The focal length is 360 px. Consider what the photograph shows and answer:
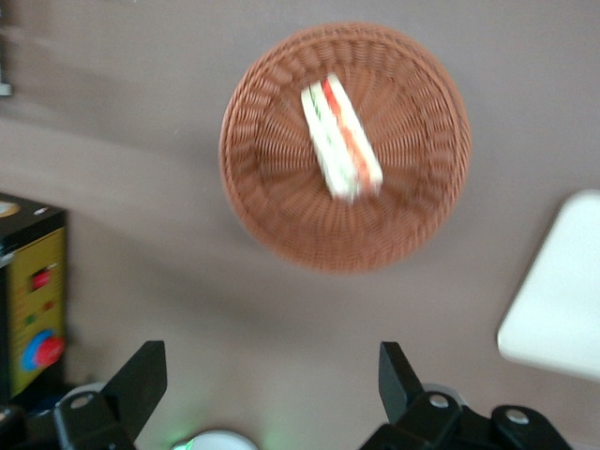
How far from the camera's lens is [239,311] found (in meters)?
0.570

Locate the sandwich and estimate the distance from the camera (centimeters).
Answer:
[341, 138], 38.7 centimeters

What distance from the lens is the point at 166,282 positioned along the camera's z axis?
559mm

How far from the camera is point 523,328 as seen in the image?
1.809ft

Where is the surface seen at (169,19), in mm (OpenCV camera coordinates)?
(-161, -254, 435)

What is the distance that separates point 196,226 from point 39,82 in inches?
10.59

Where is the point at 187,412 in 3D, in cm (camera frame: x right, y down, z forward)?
(-20.5, 32.6, 64.7)

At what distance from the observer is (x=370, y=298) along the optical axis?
0.550m

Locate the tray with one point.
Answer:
[563, 299]

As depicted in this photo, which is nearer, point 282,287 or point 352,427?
point 282,287

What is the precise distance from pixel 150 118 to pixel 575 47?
0.524 meters

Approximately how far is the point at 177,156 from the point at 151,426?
0.504m

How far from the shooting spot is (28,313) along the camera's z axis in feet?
1.601

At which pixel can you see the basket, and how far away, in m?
(272, 207), 0.492 m

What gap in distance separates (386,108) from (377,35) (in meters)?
0.091

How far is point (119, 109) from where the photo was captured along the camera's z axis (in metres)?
0.474

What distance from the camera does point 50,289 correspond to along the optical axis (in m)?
0.523

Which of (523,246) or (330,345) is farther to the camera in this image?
(330,345)

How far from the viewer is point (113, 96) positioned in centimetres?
46.9

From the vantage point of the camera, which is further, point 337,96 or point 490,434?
point 337,96
